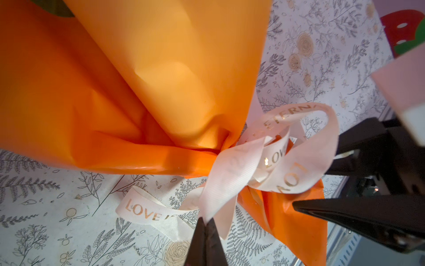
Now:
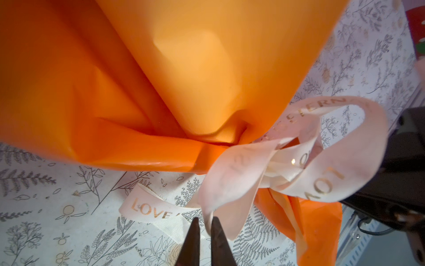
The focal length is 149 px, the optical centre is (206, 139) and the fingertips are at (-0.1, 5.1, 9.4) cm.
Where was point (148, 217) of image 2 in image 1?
[140, 218]
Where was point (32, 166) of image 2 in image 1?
[38, 173]
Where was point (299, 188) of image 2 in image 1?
[272, 183]
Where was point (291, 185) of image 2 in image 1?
[266, 181]
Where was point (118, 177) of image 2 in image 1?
[116, 180]
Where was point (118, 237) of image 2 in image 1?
[117, 237]
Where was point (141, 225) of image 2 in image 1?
[138, 225]
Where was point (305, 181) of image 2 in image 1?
[277, 177]
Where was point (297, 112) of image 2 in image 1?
[272, 119]
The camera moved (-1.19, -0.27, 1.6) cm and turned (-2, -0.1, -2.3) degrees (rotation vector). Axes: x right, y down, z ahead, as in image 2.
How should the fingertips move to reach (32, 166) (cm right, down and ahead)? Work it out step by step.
In image 1: (38, 173)
Lens distortion: small
With the camera's turn undone = (38, 173) rotated by (2, 0.1, 2.3) degrees = (39, 161)
Shift in x = 39 - 32 = 7 px, too small to triangulate
Depth ≈ 12.7 cm
Right of the camera ≈ -14.9 cm
Down from the camera ≈ 2.1 cm
Offset = (right, down, depth) - fingertips = (-14.9, 2.1, 12.7) - (-0.1, 5.1, 9.4) = (-14.8, -3.0, 3.3) cm
Between the fingers? no
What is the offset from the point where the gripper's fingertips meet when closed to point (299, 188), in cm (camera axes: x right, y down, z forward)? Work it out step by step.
In image 1: (272, 183)
Lens distortion: small
With the camera's turn undone = (272, 183) rotated by (2, 0.1, 2.3) degrees = (270, 180)
Shift in x = 270 - 299 = -29 px
Pixels from centre = 270 - 206 = 64 px
Depth = (focal length · move right - pixels from centre · move ahead) / shift = (149 · (-1.19) - 64 · 1.6) / (-29) = (-177.31 - 102.4) / (-29) = -279.71 / (-29) = 9.6 cm
Right of the camera ≈ 6.1 cm
Down from the camera ≈ 3.0 cm
Offset = (right, down, depth) - fingertips = (6.1, 3.0, 9.6) - (-0.1, 5.1, 9.4) = (6.2, -2.1, 0.2) cm
Between the fingers? no
